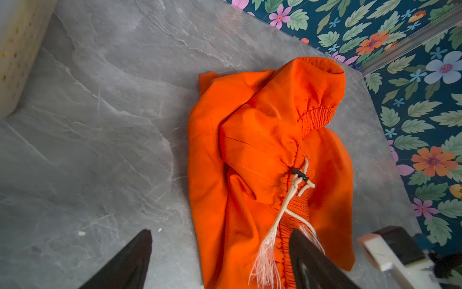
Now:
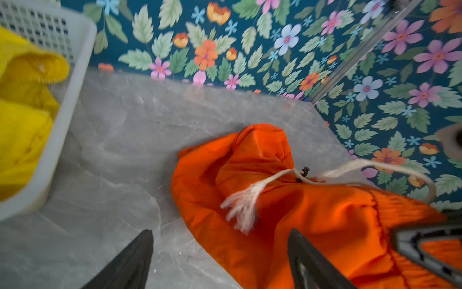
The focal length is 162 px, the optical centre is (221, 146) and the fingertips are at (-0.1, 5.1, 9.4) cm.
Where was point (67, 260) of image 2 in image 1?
[45, 195]
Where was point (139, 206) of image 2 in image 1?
[147, 146]
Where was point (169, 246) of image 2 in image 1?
[180, 204]
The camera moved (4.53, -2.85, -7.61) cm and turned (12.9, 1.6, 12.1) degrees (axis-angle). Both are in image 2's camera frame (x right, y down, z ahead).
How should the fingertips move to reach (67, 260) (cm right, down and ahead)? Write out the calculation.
Match in image 1: (45, 195)
Lens distortion: small
With the camera's turn undone = (45, 195) rotated by (-12.9, -1.6, -12.1) degrees = (31, 286)
Disparity in x = 31 − 67 = -36 px
Pixels from centre = 31 − 221 = -190 px
Depth = (focal length × move right − pixels from centre × move ahead) / disparity = (162 × 4.53 − (-190) × (-7.61)) / (-36) = (733.86 − 1445.9) / (-36) = -712.04 / (-36) = 19.8 cm
Right of the camera ≈ -19.0 cm
Down from the camera ≈ 13.2 cm
From the fingertips = (right, down, depth) − fingertips = (-19.0, 13.2, 19.8) − (-0.1, 5.1, 9.4) = (-18.9, 8.1, 10.4) cm
Between the fingers? no
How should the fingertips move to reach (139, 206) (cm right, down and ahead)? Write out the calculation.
Match in image 1: (147, 146)
Lens distortion: small
With the camera's turn undone = (147, 146) rotated by (-12.9, -1.6, -12.1) degrees = (144, 200)
Disparity in y = 200 − 206 = -6 px, too small to triangulate
Estimated depth ≈ 26.5 cm
Right of the camera ≈ -13.5 cm
Down from the camera ≈ 9.2 cm
From the fingertips = (right, down, depth) − fingertips = (-13.5, 9.2, 26.5) − (-0.1, 5.1, 9.4) = (-13.4, 4.1, 17.1) cm
Between the fingers? no
